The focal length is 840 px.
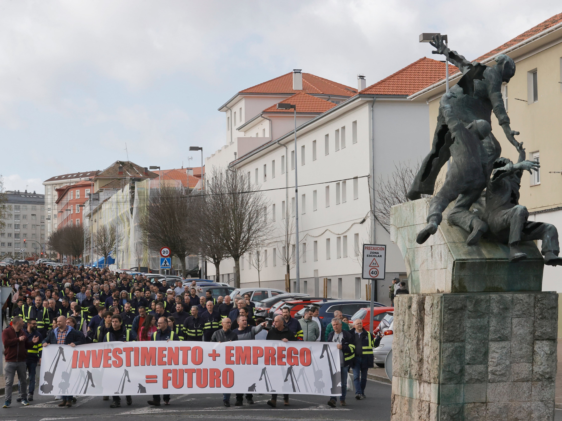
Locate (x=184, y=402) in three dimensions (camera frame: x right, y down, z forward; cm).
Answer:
(-172, 344, 1493)

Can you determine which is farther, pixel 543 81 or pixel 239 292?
pixel 239 292

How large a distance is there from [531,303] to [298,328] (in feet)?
22.0

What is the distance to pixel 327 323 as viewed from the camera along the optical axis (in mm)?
21672

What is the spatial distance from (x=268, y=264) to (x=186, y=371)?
46.3 m

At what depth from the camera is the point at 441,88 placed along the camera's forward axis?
37214 mm

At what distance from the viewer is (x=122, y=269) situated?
76.1m

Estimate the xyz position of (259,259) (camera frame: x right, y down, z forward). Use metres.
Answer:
(-1.58, 3.61, 61.05)

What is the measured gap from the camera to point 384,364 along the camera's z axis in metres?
21.1

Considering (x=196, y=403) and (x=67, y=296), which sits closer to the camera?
(x=196, y=403)

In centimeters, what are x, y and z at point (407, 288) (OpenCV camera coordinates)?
(481, 296, 3198)

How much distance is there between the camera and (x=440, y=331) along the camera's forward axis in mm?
8904

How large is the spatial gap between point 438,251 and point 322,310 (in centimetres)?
1526

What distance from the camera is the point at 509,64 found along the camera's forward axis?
9979mm

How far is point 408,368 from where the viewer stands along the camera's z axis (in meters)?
9.53

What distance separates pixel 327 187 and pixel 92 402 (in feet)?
120

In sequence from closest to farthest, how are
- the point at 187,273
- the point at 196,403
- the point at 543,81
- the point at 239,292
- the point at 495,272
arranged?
the point at 495,272 < the point at 196,403 < the point at 543,81 < the point at 239,292 < the point at 187,273

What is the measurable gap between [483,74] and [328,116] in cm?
4007

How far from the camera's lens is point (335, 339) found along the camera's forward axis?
15.3 m

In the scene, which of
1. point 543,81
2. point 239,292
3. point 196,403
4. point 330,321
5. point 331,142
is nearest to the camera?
point 196,403

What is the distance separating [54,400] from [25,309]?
5.81 metres

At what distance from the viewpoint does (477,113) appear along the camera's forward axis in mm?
10045

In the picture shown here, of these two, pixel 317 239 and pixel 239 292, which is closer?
pixel 239 292
